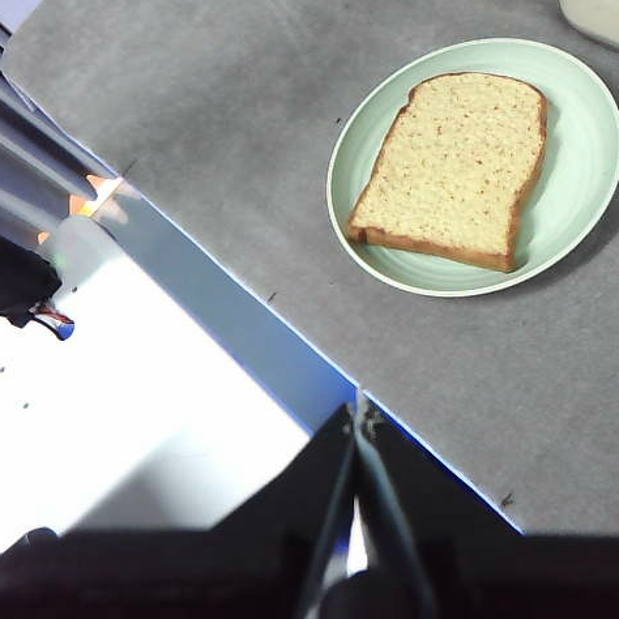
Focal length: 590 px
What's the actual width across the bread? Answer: Probably around 11.2 centimeters.
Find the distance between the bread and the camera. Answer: About 40.1 centimeters from the camera.
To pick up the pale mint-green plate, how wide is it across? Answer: About 20.0 centimeters across.
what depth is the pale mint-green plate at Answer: That's 39.2 centimeters.
